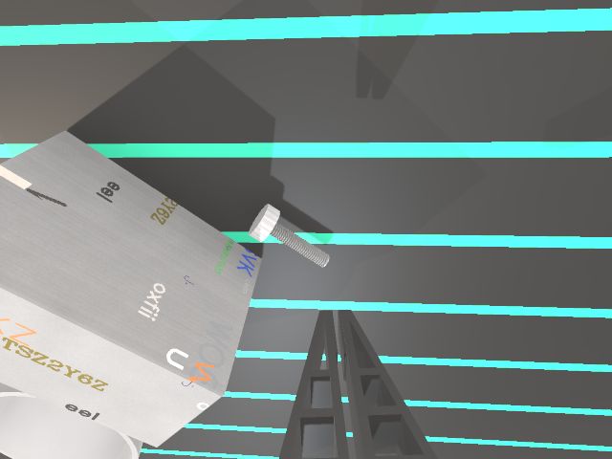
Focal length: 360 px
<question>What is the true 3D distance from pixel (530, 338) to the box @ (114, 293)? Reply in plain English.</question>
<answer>It comes to 24.4 cm.</answer>
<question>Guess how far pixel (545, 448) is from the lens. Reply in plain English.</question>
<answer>About 30.6 cm.</answer>
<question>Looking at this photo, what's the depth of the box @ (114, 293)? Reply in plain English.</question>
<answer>Approximately 13.9 cm.</answer>
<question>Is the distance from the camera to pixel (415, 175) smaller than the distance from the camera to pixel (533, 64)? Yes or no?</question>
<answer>No</answer>
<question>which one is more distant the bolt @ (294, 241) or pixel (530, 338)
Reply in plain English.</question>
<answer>Pixel (530, 338) is the farther one.</answer>
